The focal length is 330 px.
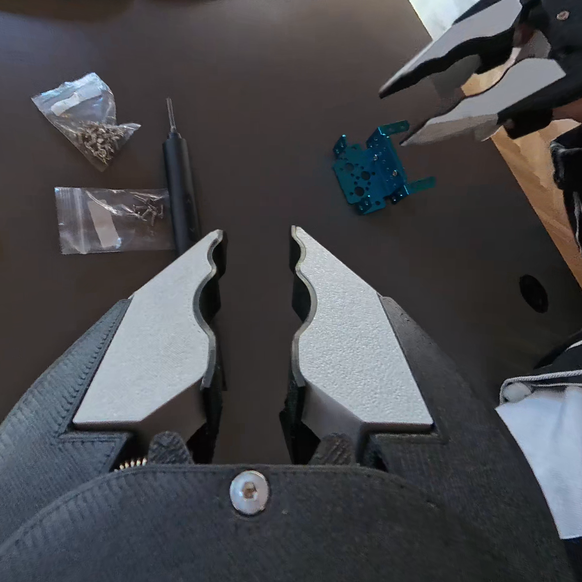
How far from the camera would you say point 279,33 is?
0.938 feet

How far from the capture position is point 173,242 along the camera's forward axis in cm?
19.0

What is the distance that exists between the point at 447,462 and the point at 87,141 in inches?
8.75

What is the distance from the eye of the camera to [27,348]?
146 mm

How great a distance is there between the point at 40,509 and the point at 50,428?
0.047 ft

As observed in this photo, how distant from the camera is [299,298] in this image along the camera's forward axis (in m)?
0.110

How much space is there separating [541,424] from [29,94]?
0.371 meters

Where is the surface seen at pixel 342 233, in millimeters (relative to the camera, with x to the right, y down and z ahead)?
(36, -46, 250)

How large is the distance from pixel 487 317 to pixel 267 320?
194 millimetres

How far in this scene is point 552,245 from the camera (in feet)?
1.207

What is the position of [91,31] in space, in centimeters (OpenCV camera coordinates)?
(-14.1, -18.3, 20.2)

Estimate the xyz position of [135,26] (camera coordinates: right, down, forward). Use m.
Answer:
(-0.117, -0.199, 0.219)

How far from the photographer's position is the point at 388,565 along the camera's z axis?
0.048m

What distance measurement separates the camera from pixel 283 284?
216 mm

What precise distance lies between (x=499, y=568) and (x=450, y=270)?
0.881ft

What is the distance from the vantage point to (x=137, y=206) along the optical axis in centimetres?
18.4

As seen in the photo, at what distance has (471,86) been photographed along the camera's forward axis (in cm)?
243.7
